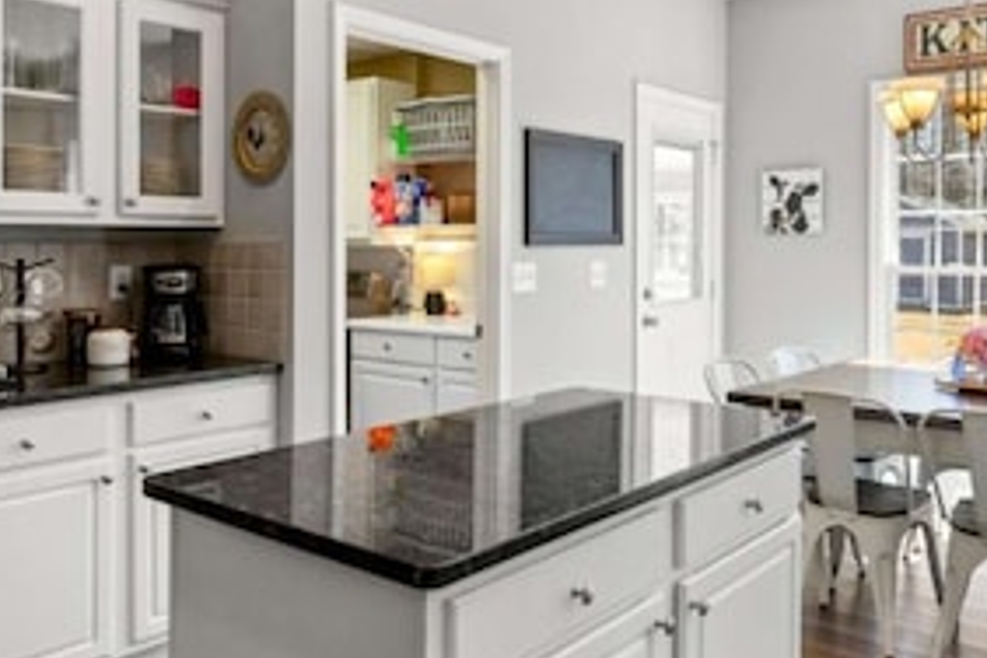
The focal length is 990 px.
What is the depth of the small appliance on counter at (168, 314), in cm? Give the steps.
Endpoints: (172, 262), (172, 366)
Real size: about 37.1 cm
Apparent size = 366 - 262 = 104 px
Distance from the camera = focal length * real size / apparent size = 990 * 37.1 / 104 = 353.2 cm
